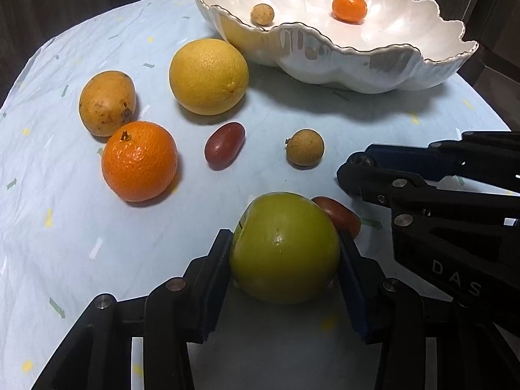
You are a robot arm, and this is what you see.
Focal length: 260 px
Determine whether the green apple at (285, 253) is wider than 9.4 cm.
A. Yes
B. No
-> B
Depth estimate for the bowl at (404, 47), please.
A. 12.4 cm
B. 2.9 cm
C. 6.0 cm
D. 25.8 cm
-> A
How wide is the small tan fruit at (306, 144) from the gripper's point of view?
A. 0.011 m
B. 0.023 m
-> B
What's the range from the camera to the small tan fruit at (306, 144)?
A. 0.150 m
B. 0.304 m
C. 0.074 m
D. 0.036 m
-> A
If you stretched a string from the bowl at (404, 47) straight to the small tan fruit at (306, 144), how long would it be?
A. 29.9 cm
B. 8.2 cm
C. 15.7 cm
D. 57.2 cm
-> B
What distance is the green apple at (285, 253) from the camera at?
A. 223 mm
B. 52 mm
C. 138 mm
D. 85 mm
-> D
